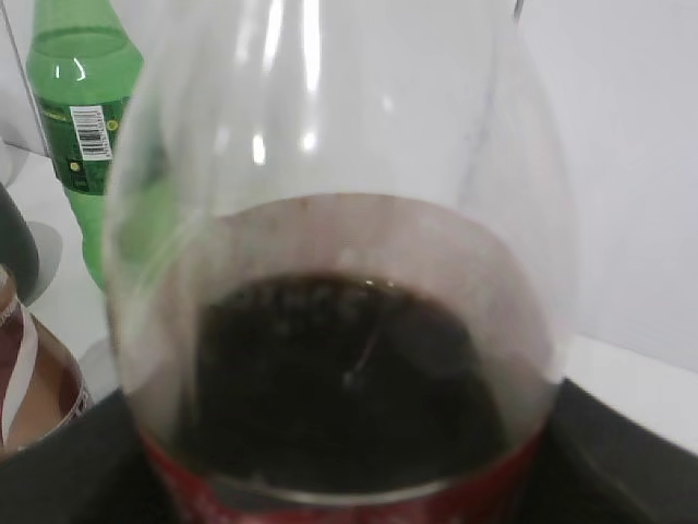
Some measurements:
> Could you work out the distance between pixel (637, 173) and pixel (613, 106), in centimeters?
3.9 centimeters
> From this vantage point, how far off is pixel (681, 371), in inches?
12.4 inches
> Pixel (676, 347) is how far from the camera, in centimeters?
31.9 centimeters
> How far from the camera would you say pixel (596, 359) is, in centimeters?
32.2 centimeters
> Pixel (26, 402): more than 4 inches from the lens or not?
yes
